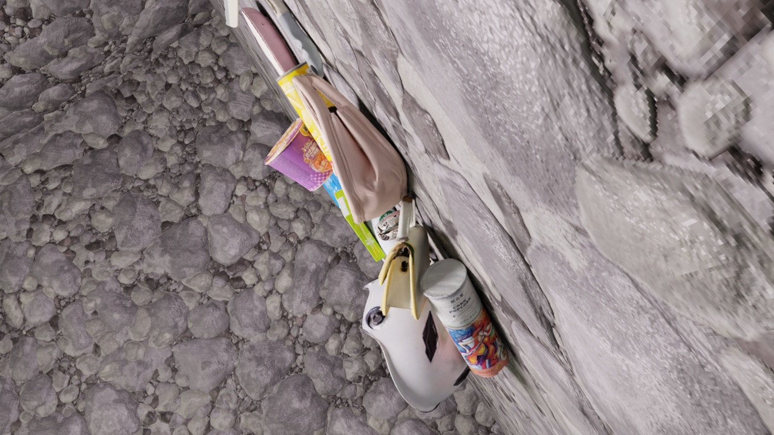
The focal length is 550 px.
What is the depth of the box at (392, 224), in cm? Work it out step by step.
Edge pixels: (384, 240), (412, 217)
Physical span parallel to the image plane ≈ 6.8 cm
Span in the image = √((412 - 384)² + (240 - 217)²) = 36 px
Depth = focal length × physical span / span in the image = 550 × 6.8 / 36 = 103.9 cm
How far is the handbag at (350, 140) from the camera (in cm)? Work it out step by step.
Edge pixels: (314, 74), (378, 217)
Physical span parallel to the image plane ≈ 22.9 cm
Span in the image = √((378 - 314)² + (217 - 74)²) = 157 px
Depth = focal length × physical span / span in the image = 550 × 22.9 / 157 = 80.2 cm
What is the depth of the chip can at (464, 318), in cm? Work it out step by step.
Edge pixels: (434, 262), (493, 375)
Physical span parallel to the image plane ≈ 19.4 cm
Span in the image = √((493 - 434)² + (375 - 262)²) = 127 px
Depth = focal length × physical span / span in the image = 550 × 19.4 / 127 = 84.0 cm
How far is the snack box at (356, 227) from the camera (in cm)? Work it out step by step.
Edge pixels: (335, 192), (382, 259)
Physical span parallel to the image plane ≈ 17.2 cm
Span in the image = √((382 - 335)² + (259 - 192)²) = 82 px
Depth = focal length × physical span / span in the image = 550 × 17.2 / 82 = 115.4 cm
